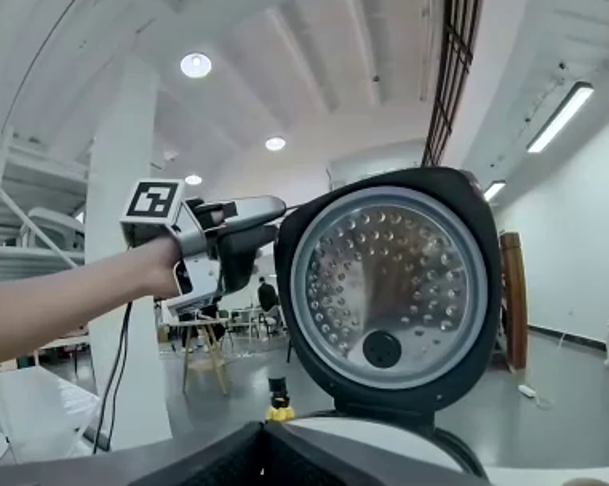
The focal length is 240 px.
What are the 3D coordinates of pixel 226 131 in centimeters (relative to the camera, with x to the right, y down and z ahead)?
(-215.7, -330.5, 677.7)

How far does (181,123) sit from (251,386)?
21.578ft

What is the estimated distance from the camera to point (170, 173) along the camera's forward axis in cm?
743.3

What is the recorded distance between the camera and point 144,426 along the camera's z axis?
0.767 meters

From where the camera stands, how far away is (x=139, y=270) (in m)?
0.226

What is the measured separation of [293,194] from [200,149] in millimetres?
3174

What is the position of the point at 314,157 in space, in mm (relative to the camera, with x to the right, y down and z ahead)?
(311, -2559, 7364)

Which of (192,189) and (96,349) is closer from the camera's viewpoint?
(96,349)

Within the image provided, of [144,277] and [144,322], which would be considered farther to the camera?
[144,322]

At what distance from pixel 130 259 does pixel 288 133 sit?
26.517ft

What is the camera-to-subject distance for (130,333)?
0.856m

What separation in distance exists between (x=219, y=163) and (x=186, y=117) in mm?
2325

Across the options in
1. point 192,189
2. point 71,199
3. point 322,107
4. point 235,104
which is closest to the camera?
point 71,199

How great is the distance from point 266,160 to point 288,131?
112.6 cm

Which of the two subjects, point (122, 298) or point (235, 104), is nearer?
point (122, 298)

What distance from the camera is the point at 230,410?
1603 mm

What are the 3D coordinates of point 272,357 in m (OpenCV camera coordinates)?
(-0.454, 1.688, 3.281)

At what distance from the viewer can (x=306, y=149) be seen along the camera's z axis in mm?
7428

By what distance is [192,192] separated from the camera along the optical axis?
26.796 feet

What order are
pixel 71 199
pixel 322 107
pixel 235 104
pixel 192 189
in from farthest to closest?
pixel 192 189, pixel 322 107, pixel 235 104, pixel 71 199

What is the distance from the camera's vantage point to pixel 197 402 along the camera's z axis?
174.8 cm

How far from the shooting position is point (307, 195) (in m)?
7.382

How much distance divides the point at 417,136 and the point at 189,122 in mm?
6093
